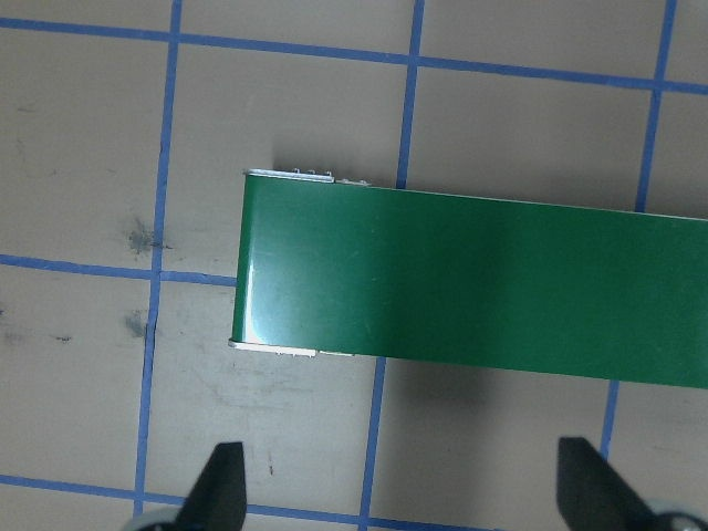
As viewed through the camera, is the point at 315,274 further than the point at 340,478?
No

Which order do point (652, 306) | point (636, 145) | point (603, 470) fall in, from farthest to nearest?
point (636, 145), point (652, 306), point (603, 470)

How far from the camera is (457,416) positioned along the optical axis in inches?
20.97

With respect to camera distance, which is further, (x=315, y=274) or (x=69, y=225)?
(x=69, y=225)

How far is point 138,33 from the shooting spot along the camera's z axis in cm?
51.5

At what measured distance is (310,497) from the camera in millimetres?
541

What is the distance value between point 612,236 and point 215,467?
0.415 meters

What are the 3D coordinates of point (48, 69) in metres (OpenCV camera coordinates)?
(-0.319, -0.197, 0.519)

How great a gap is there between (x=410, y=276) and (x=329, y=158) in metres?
0.156

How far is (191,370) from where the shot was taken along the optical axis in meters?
0.536

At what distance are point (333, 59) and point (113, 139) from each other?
0.239 m

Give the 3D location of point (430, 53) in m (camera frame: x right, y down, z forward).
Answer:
(0.070, -0.209, 0.511)

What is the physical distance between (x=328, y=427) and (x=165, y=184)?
303mm

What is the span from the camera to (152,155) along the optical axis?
52.3 centimetres

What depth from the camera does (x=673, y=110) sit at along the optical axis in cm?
51.0

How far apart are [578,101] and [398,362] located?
320 mm

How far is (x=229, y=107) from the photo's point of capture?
51.8 cm

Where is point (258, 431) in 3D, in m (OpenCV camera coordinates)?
(-0.107, 0.179, 0.538)

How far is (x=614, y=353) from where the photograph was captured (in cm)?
45.0

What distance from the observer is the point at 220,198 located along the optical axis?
52.4cm

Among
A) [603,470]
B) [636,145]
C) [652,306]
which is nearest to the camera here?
[603,470]

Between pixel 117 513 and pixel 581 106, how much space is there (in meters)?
0.644
